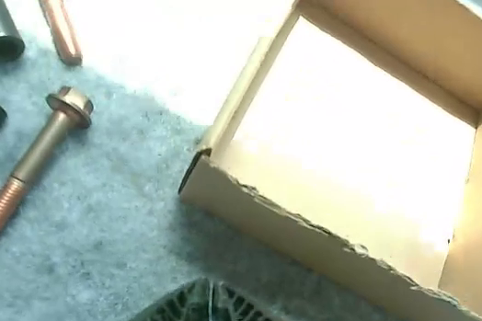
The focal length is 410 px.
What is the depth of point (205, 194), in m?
0.17
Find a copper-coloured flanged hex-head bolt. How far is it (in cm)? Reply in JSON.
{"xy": [72, 107], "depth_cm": 17.3}
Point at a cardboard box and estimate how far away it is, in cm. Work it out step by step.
Location: (361, 146)
Opposite edges: (336, 281), (479, 17)
Apparent span = √((479 - 336)² + (281 - 17)²) = 300 px
True span ≈ 15.9 cm
Distance = focal length · true span / apparent span = 410 · 15.9 / 300 = 21.7 cm
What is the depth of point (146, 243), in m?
0.18
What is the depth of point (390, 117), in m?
0.24
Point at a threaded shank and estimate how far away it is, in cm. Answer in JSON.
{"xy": [5, 201], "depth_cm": 16.2}
